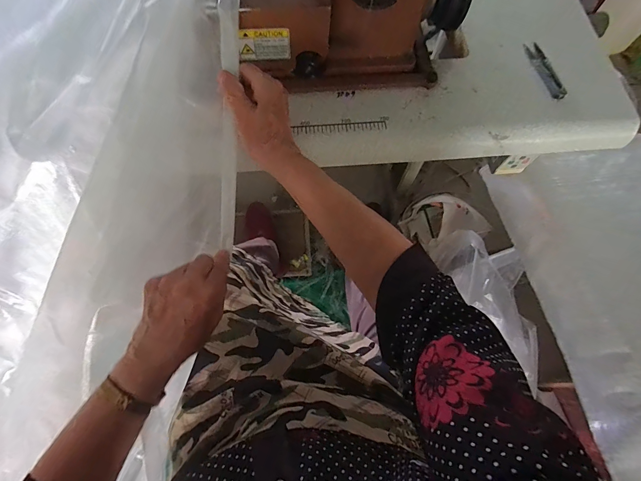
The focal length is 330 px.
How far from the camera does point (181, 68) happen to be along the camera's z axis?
347mm

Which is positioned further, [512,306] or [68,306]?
[512,306]

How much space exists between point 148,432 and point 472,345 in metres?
0.454

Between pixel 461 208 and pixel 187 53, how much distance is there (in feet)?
2.870

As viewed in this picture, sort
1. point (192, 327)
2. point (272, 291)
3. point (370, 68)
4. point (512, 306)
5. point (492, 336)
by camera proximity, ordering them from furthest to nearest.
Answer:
point (512, 306) → point (272, 291) → point (370, 68) → point (192, 327) → point (492, 336)

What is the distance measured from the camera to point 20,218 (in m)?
0.383

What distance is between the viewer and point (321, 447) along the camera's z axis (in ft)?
0.882

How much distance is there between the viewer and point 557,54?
465 mm

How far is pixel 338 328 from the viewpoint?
2.259 ft

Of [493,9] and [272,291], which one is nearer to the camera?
[493,9]

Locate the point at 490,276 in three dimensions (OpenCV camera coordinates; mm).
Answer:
(433, 93, 837)

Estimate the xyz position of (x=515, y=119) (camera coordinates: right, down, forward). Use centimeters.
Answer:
(25.2, -15.6, 42.3)

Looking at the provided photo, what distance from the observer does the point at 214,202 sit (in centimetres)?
37.4

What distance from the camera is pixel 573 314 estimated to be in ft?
1.878

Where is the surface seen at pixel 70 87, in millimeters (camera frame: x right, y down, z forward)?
(-267, -164, 350)

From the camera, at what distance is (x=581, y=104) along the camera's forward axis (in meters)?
0.429

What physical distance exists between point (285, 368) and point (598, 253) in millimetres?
573

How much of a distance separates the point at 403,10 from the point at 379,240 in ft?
0.933

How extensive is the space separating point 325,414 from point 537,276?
0.497 metres

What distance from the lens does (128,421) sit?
0.308m

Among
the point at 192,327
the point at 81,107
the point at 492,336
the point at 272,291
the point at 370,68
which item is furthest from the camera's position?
the point at 272,291

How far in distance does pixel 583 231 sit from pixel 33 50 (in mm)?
836

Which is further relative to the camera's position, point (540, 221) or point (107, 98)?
point (540, 221)
